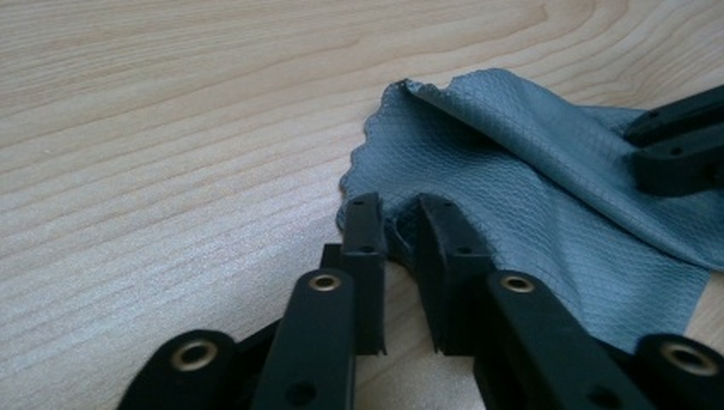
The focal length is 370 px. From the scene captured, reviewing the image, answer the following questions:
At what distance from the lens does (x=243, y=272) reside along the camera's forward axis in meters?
0.102

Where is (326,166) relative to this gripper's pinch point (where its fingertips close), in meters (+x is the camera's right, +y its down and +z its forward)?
(-0.022, -0.021, 0.013)

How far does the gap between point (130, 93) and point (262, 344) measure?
106mm

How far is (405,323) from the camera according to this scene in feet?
0.342

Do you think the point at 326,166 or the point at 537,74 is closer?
the point at 326,166

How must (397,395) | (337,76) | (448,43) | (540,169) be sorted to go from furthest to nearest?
(448,43) → (337,76) → (540,169) → (397,395)

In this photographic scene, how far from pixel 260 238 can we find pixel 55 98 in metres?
0.082

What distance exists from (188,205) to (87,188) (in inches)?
1.10

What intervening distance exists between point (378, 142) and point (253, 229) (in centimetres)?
4.9

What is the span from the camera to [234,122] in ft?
0.421

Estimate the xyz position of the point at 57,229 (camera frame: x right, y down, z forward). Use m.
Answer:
(-0.081, 0.006, 0.098)

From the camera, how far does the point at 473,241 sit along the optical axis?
3.03 inches

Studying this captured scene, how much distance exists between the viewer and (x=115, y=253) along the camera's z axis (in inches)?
3.84

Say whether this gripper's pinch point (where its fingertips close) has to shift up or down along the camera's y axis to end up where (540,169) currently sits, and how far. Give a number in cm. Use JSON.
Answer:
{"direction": "up", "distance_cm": 1.9}

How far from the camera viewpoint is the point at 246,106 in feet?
0.437

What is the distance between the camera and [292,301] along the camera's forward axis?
0.214 ft

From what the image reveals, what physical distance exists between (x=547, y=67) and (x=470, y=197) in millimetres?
125

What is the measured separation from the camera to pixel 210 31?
150 millimetres

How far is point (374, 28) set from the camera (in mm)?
174

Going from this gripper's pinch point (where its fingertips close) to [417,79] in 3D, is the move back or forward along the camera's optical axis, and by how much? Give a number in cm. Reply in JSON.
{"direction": "forward", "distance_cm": 4.8}

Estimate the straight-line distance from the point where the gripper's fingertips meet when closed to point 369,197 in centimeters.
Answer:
2.1

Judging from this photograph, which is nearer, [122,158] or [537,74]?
[122,158]

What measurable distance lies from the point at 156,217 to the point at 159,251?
0.035 feet

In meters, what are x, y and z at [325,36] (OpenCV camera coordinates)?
(-0.016, -0.075, 0.163)

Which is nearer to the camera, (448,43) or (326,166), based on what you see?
(326,166)

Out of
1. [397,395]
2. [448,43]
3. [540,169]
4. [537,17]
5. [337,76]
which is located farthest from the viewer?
[537,17]

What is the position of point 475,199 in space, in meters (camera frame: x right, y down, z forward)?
(0.032, -0.002, 0.105)
